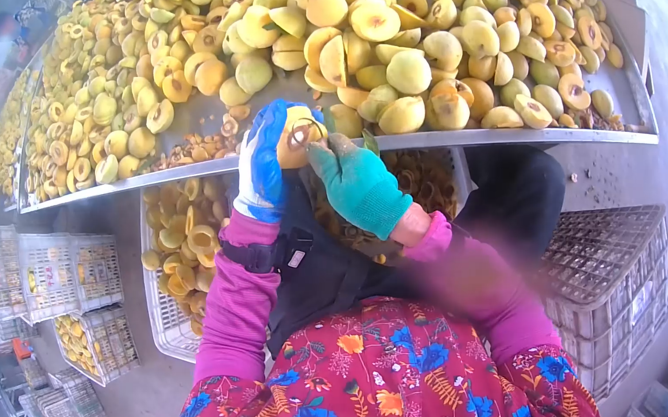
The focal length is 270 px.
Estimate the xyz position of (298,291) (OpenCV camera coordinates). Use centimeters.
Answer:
(-5.7, 13.8, 43.5)

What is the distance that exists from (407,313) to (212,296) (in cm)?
23.2

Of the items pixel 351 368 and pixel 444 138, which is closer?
pixel 351 368

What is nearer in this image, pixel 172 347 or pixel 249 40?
pixel 249 40

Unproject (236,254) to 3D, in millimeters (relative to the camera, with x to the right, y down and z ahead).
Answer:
(-111, 53, 295)

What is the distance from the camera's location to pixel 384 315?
0.294 meters

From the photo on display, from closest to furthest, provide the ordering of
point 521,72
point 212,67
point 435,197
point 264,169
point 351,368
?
point 351,368 → point 264,169 → point 521,72 → point 212,67 → point 435,197

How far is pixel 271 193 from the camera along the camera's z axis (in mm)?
282

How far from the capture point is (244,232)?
0.932 ft

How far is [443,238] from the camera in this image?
249mm

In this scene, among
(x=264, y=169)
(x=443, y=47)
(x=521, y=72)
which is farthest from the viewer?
(x=521, y=72)

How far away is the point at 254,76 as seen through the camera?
0.414m

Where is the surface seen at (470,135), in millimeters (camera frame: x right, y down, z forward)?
(191, -99, 333)

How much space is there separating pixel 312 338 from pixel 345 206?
15.5cm

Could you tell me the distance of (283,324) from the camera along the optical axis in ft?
1.398

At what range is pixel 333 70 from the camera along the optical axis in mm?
340

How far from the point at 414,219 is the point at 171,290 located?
2.202 feet

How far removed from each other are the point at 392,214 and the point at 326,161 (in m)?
0.083

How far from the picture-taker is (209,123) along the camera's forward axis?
0.460 meters

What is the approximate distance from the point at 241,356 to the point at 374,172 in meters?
0.260

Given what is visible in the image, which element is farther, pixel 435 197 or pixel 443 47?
pixel 435 197

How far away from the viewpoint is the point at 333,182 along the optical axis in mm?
264

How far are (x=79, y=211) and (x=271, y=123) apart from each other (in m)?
1.546
